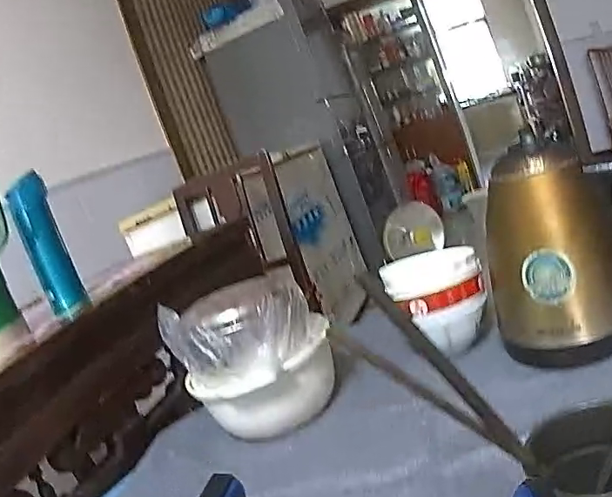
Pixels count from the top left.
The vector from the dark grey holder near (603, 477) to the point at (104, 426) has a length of 0.60 m.
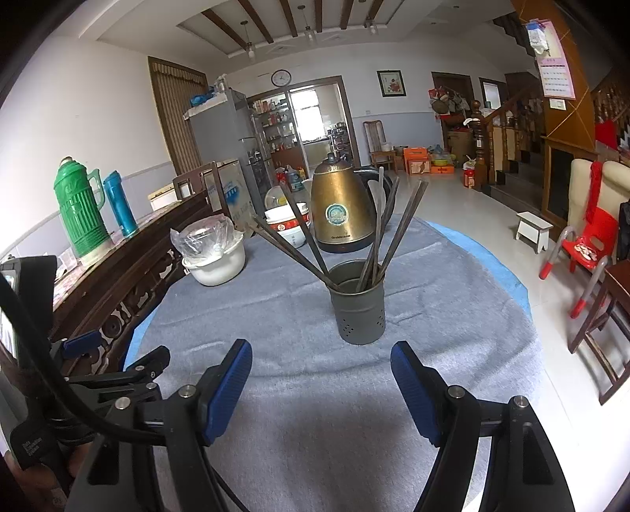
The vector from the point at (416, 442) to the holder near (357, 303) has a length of 0.19 m.
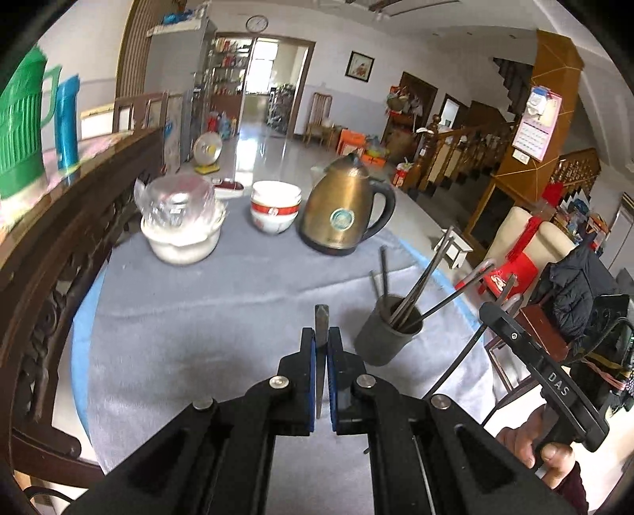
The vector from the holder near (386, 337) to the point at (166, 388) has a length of 0.32 m.
